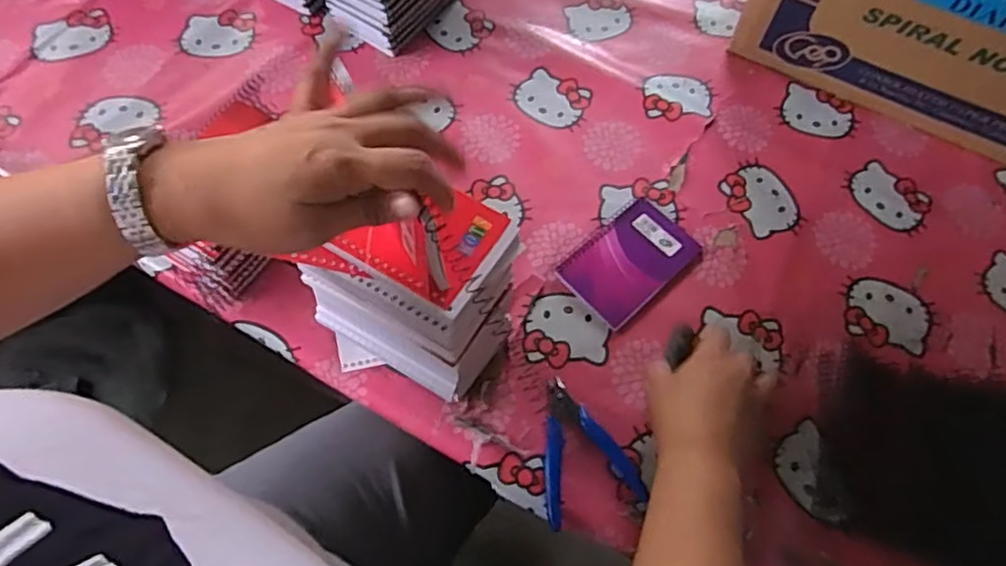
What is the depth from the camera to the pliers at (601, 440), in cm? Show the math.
Opposite edges: (557, 378), (557, 530)
Real size across the line of sight ≈ 12.9 cm
Size in the image = 530 − 378 = 152 px
Focal length ≈ 650 px
Distance from the camera = focal length × real size / size in the image = 650 × 12.9 / 152 = 55.2 cm
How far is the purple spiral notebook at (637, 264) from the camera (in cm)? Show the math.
Opposite edges: (582, 301), (673, 221)
Real size across the line of sight ≈ 11.8 cm
Size in the image = √((673 − 582)² + (301 − 221)²) = 121 px
Distance from the camera = focal length × real size / size in the image = 650 × 11.8 / 121 = 63.4 cm
